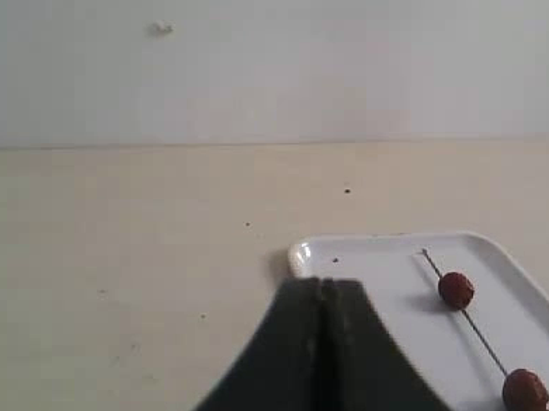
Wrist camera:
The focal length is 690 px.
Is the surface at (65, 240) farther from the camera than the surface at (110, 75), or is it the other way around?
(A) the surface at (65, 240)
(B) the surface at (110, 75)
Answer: B
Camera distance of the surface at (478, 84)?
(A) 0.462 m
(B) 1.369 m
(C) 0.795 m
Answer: C
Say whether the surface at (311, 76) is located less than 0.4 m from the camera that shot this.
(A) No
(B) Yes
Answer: A
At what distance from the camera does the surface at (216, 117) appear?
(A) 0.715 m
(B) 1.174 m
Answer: A
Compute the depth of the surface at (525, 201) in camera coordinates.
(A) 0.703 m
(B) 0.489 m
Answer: A
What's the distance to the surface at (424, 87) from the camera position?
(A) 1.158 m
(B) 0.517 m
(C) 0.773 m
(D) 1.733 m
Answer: C
